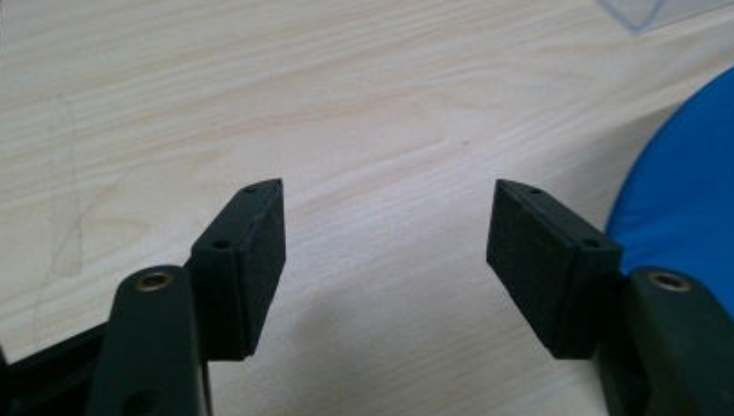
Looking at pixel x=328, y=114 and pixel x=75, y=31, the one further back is pixel x=75, y=31.
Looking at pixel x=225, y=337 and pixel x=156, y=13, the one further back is pixel x=156, y=13.
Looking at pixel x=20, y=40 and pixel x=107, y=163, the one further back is pixel x=20, y=40.
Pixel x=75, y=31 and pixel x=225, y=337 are 0.198 metres apart.
